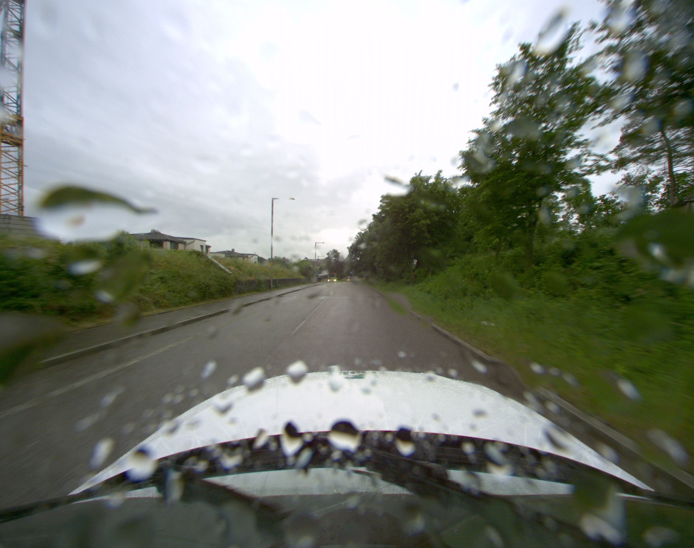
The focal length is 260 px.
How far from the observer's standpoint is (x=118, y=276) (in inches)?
356

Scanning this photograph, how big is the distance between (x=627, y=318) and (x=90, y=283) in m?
12.0

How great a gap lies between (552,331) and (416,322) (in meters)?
3.44

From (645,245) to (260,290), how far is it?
19.8m

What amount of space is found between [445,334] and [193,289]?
1124cm

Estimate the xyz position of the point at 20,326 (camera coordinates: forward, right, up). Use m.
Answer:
(5.76, -7.35, -1.18)

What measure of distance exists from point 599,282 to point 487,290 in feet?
9.23

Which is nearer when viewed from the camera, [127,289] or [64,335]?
[64,335]

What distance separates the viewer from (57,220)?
60.6ft

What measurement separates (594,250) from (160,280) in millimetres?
15197

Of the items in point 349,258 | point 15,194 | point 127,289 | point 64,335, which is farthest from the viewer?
point 349,258

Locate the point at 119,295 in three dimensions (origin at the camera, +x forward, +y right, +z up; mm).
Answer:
(8249, -7374, -707)

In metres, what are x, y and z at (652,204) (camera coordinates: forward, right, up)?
(54.93, 63.70, 14.32)

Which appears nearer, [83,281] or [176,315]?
[83,281]

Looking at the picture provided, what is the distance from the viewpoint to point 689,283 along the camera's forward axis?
4.07 m

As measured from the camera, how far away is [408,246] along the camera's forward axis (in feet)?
67.1

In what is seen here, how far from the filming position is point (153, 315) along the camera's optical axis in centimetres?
879

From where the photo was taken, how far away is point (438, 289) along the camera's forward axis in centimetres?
1223

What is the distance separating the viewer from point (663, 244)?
6.10 metres

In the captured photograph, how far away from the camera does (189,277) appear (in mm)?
12339

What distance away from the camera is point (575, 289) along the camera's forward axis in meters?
5.90

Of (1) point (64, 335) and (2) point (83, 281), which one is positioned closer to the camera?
(1) point (64, 335)

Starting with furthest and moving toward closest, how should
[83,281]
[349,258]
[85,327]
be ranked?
[349,258]
[83,281]
[85,327]
